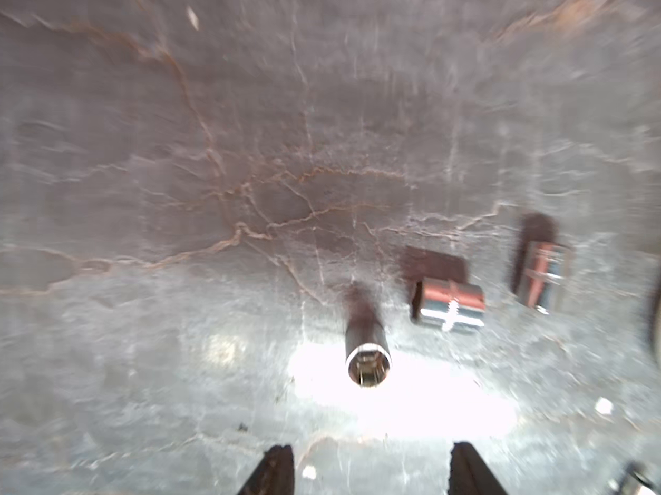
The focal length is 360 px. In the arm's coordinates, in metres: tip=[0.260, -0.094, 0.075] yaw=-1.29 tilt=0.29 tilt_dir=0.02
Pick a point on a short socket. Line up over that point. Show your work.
Short socket: pixel (369, 360)
Spot straight below the gripper: (362, 380)
Error right in the picture ~ 0.003 m
Error up in the picture ~ 0.006 m
Picture right, in the arm's axes = (cos(yaw), sin(yaw)) = (cos(-1.29), sin(-1.29)) = (0.277, -0.961)
Picture up, in the arm's axes = (-sin(yaw), cos(yaw)) = (0.961, 0.277)
Move = error right * picture right + error up * picture up = 0.003 * (0.277, -0.961) + 0.006 * (0.961, 0.277) = (0.007, -0.001) m
Target = tip + move = (0.260, -0.094) + (0.007, -0.001) = (0.267, -0.095) m
Distance to move = sqrt(0.007**2 + (-0.001)**2) = 0.007 m
Lined up to begin with (within 0.02 m)? 0.007 < 0.02, so yes
